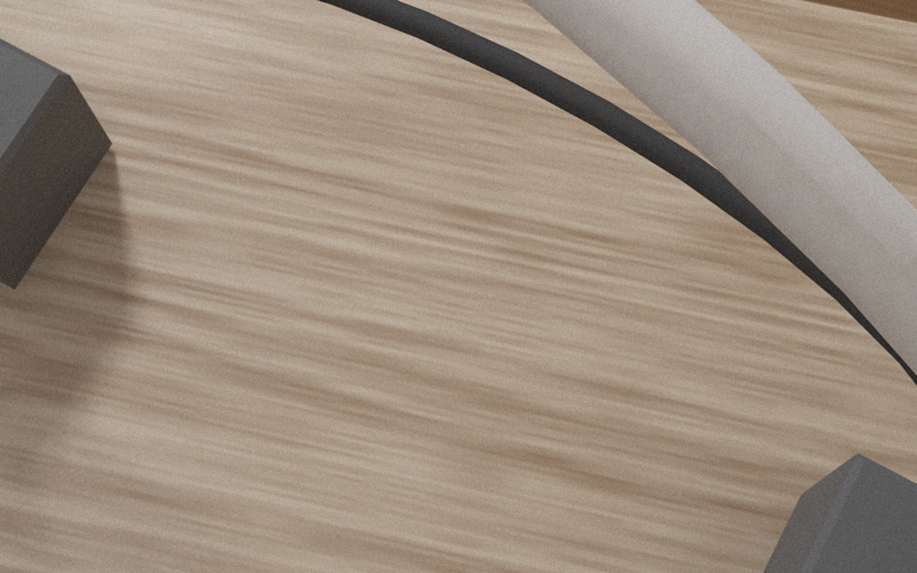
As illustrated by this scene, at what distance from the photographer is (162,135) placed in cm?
44.8

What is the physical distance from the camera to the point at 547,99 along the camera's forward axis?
27.3cm

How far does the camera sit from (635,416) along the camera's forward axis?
0.42 m

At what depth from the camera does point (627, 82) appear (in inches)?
6.25

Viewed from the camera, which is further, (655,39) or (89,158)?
(89,158)

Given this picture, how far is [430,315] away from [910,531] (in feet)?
0.50

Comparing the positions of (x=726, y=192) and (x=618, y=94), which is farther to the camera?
(x=618, y=94)

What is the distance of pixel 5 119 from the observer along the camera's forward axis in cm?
39.3

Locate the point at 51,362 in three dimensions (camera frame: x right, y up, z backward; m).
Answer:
(-0.119, -0.022, -0.427)

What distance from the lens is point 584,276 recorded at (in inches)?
17.06

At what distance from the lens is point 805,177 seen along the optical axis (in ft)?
0.51

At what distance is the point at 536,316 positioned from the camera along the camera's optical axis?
1.410ft

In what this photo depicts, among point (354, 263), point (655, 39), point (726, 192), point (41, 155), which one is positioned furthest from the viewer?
point (354, 263)

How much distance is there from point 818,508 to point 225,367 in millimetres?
172

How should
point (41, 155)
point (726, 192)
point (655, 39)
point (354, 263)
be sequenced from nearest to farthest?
point (655, 39)
point (726, 192)
point (41, 155)
point (354, 263)

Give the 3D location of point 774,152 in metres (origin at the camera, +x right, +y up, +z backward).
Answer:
(0.033, 0.014, -0.155)

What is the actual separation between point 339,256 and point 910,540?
7.20 inches

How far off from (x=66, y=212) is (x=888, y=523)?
251mm

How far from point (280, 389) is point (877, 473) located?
0.559 ft

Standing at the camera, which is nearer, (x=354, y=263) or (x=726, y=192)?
(x=726, y=192)

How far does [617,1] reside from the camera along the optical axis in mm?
154

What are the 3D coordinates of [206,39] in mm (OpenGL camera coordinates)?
(-79, 77, -457)
